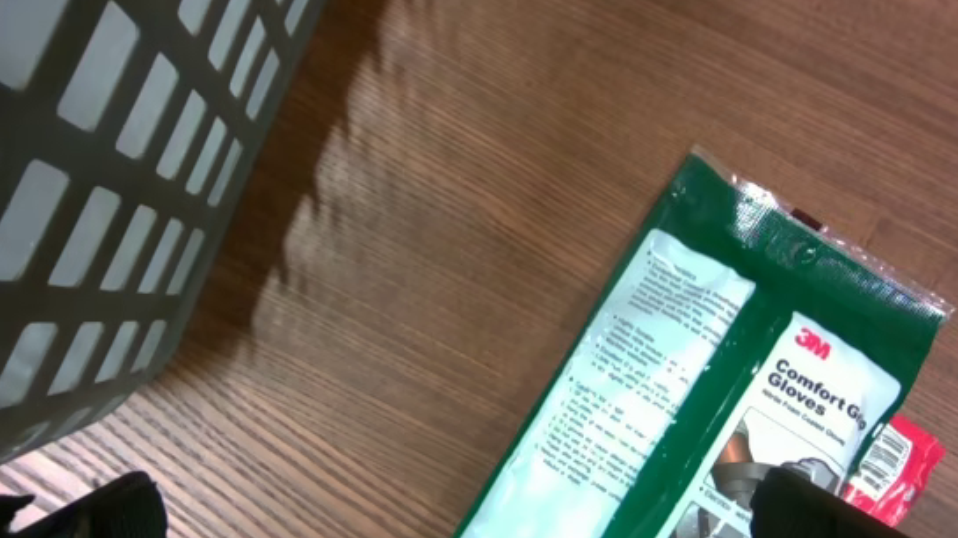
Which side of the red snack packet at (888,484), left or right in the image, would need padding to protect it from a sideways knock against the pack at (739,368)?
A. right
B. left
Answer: B
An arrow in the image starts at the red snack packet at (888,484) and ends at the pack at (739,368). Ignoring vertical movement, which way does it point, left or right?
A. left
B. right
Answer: A
